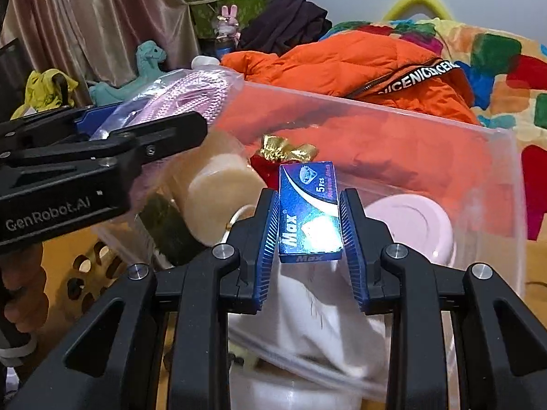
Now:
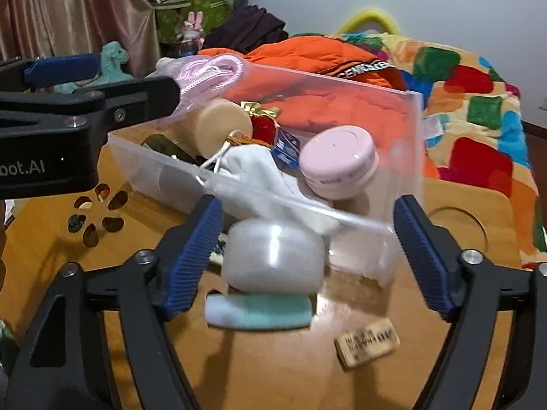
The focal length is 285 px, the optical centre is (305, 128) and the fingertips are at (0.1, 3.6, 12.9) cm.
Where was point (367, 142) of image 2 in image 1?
[444, 232]
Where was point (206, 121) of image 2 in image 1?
[200, 195]
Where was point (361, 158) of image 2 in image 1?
[441, 257]
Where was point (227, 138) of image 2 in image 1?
[230, 222]
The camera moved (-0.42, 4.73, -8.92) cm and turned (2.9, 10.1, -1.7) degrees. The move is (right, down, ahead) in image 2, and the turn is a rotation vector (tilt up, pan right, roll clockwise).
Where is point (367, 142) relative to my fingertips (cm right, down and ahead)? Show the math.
Same point in image 1: (444, 232)
Lens distortion: too large to triangulate
Estimated depth: about 21.0 cm
Right of the camera = (x - centre x) * depth / focal length = (367 - 305) * 21.0 / 285 = 4.6 cm
Down from the camera = (y - centre y) * depth / focal length = (142 - 128) * 21.0 / 285 = 1.0 cm
From the fingertips = (right, down, depth) - fingertips = (4.6, 1.0, 21.0) - (0.1, 3.6, 12.9) = (4.5, -2.6, 8.1) cm
Between the fingers? no
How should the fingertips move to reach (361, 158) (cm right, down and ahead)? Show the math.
Same point in image 1: (441, 257)
Lens distortion: too large to triangulate
Estimated depth: about 20.2 cm
Right of the camera: about 4.1 cm
Down from the camera: about 2.2 cm
From the fingertips = (right, down, depth) - fingertips = (4.1, 2.2, 20.2) - (0.1, 3.6, 12.9) = (4.0, -1.4, 7.3) cm
Between the fingers? no
